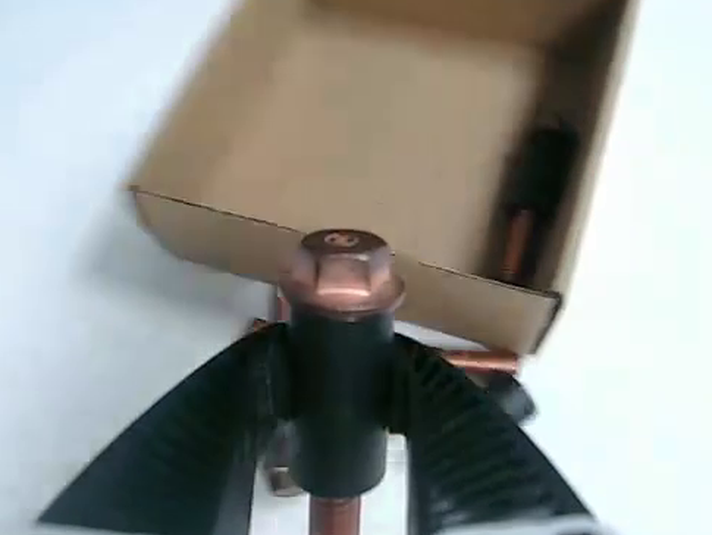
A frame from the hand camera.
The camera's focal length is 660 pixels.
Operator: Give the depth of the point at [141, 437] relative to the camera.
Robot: Estimated at 102 mm.
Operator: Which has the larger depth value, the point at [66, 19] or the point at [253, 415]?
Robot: the point at [66, 19]
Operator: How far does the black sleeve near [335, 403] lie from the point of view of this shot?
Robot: The camera is 129 mm from the black sleeve near [335, 403].
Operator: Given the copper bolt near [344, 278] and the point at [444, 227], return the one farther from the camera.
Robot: It's the point at [444, 227].
